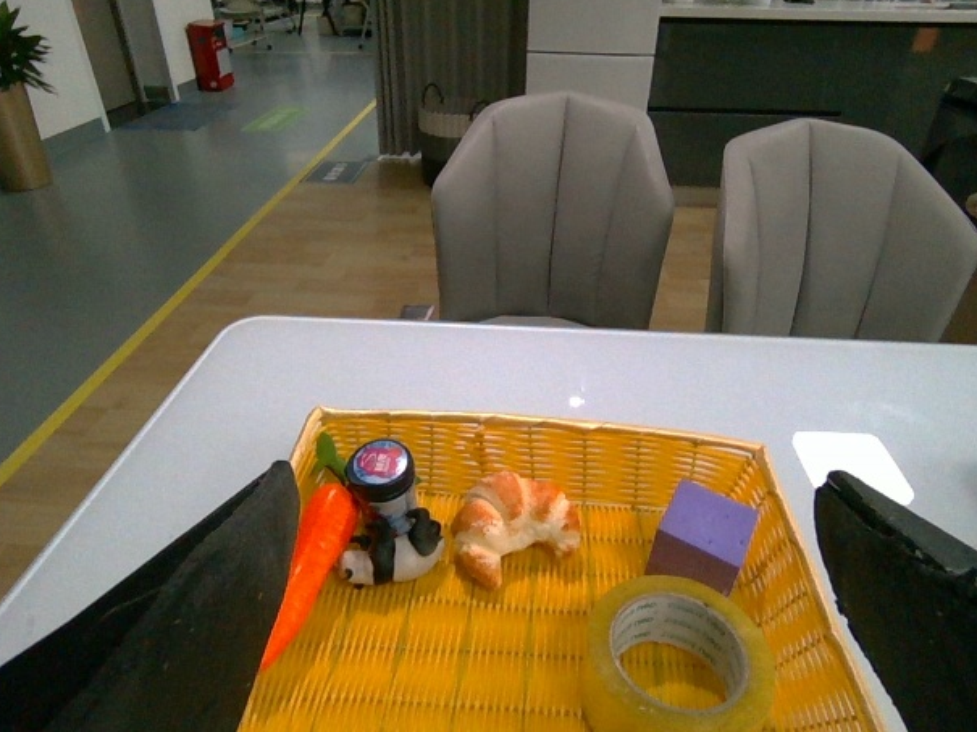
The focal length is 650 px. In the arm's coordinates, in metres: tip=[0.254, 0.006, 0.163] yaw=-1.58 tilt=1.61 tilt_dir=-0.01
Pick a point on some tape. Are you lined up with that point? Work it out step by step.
Tape: pixel (675, 660)
Where the gripper would land if it went straight down: below the picture
Error right in the picture ~ 0.124 m
Error up in the picture ~ 0.203 m
Picture right, in the arm's axes = (cos(yaw), sin(yaw)) = (cos(-1.58), sin(-1.58)) = (-0.009, -1.000)
Picture up, in the arm's axes = (-sin(yaw), cos(yaw)) = (1.000, -0.009)
Move = error right * picture right + error up * picture up = 0.124 * (-0.009, -1.000) + 0.203 * (1.000, -0.009) = (0.202, -0.126) m
New position = tip + move = (0.254, 0.006) + (0.202, -0.126) = (0.456, -0.120) m
Length of the move = sqrt(0.202**2 + (-0.126)**2) = 0.238 m
Lined up (within 0.02 m)? 0.238 >= 0.02, so no
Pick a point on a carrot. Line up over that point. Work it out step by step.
Carrot: pixel (309, 561)
Where the gripper would land if it went straight down: below the picture
Error right in the picture ~ -0.123 m
Error up in the picture ~ 0.237 m
Picture right, in the arm's axes = (cos(yaw), sin(yaw)) = (cos(-1.58), sin(-1.58)) = (-0.009, -1.000)
Picture up, in the arm's axes = (-sin(yaw), cos(yaw)) = (1.000, -0.009)
Move = error right * picture right + error up * picture up = -0.123 * (-0.009, -1.000) + 0.237 * (1.000, -0.009) = (0.238, 0.121) m
New position = tip + move = (0.254, 0.006) + (0.238, 0.121) = (0.492, 0.127) m
Length of the move = sqrt(0.238**2 + 0.121**2) = 0.267 m
Lined up before moving (within 0.02 m)? 0.267 >= 0.02, so no
